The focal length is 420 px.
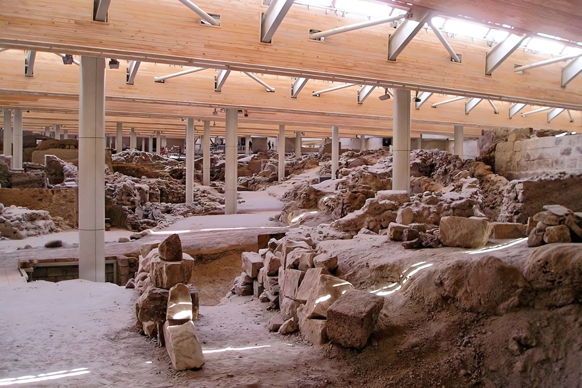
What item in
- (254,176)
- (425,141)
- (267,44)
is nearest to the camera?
(267,44)

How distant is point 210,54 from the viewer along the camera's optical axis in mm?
9211

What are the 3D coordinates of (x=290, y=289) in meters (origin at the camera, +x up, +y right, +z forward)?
(-1.62, 0.00, 7.21)

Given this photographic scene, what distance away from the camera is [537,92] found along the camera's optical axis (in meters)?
13.4

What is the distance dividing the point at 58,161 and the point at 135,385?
783 inches

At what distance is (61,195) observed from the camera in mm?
16703

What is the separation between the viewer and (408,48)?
11.4 meters

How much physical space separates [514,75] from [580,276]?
34.8ft

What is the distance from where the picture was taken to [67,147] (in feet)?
83.0

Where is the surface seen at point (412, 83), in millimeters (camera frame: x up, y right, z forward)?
(3001, 3320, 11523)

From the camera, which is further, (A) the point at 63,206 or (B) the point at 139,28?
(A) the point at 63,206

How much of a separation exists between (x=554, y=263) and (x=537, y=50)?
12020 millimetres

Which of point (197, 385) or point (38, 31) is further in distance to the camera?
point (38, 31)

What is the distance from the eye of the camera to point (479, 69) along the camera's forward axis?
12359 millimetres

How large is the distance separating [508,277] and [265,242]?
9744 millimetres

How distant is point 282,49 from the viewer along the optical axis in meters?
9.85

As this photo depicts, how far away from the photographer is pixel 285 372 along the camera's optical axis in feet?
15.0

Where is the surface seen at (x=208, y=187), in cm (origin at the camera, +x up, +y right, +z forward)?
(39, -485, 2478)

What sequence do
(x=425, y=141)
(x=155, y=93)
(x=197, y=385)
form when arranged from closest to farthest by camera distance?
1. (x=197, y=385)
2. (x=155, y=93)
3. (x=425, y=141)

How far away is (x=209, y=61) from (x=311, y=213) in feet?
25.6

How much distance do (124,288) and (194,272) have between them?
354 cm

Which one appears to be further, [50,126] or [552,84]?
[50,126]

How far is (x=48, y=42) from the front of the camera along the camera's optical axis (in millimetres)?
8273
